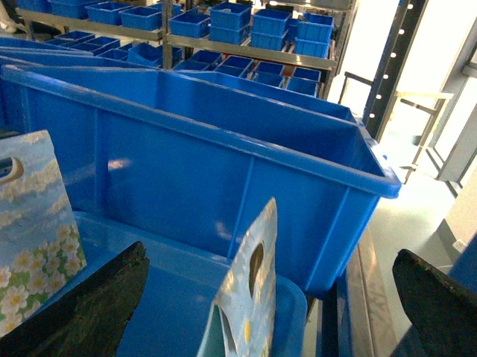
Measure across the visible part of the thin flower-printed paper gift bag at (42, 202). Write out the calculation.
Real span ≈ 16.2 cm
Opposite edges: (42, 131), (42, 303)
Span in pixels = 303 - 131 = 172 px
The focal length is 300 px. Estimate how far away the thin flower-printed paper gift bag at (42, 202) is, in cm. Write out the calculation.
Distance from the camera = focal length × real span / span in pixels = 300 × 16.2 / 172 = 28.3 cm
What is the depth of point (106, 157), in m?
0.36
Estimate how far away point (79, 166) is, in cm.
37.4
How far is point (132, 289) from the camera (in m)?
0.09
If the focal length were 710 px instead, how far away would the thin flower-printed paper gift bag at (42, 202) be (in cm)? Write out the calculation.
Distance from the camera = focal length × real span / span in pixels = 710 × 16.2 / 172 = 66.9 cm
